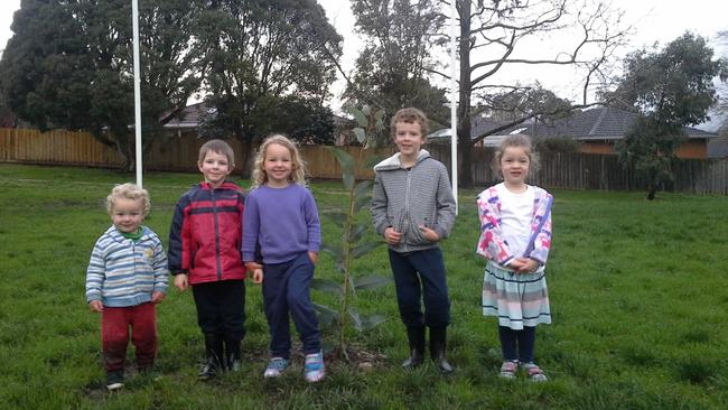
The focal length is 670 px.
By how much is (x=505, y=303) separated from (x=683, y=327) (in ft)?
6.47

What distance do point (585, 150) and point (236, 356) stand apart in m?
33.5

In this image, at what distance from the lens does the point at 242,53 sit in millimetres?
28078

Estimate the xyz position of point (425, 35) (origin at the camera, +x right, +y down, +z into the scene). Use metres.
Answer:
(2.00, -5.57, 21.97)

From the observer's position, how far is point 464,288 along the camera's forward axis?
6801 millimetres

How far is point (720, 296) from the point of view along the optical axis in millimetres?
6363

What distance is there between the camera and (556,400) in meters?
3.75

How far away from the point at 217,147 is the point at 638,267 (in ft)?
18.8

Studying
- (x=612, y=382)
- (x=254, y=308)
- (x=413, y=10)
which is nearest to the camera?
(x=612, y=382)

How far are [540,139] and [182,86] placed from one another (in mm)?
15446

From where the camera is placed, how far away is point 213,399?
3.69 m

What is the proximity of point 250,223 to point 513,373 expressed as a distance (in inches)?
73.5

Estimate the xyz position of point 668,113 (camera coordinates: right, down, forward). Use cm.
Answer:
(1062, -319, 2339)

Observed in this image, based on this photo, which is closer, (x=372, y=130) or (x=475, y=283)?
(x=372, y=130)

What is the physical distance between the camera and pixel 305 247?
4082 mm

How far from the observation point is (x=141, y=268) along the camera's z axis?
13.5 feet

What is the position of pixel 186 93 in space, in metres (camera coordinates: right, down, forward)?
(-6.98, -4.38, 26.34)

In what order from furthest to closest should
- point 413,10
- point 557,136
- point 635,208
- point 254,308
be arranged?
1. point 557,136
2. point 413,10
3. point 635,208
4. point 254,308

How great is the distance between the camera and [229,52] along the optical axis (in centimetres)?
2706

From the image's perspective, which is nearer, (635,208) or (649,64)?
(635,208)

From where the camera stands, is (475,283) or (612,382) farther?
(475,283)

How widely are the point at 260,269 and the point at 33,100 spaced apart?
2496 cm

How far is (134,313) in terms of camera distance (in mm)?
4152
